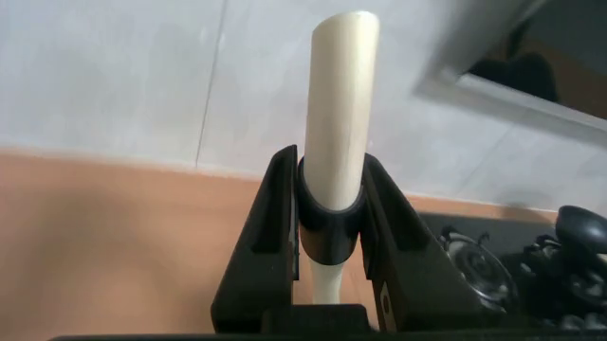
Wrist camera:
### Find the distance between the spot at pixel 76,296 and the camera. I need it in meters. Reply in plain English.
The spot at pixel 76,296 is at a depth of 0.411 meters.

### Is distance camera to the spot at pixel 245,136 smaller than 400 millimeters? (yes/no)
No

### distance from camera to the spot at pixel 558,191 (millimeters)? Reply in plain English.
Relative to the camera, the spot at pixel 558,191 sits at a depth of 1085 millimeters.

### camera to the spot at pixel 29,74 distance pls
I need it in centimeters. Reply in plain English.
The z-distance from the camera to the spot at pixel 29,74 is 48.4 centimeters.

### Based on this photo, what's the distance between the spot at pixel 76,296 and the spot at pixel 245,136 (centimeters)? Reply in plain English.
The actual distance between the spot at pixel 76,296 and the spot at pixel 245,136 is close to 39.5 centimeters.

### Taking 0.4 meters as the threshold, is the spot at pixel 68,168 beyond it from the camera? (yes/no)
Yes

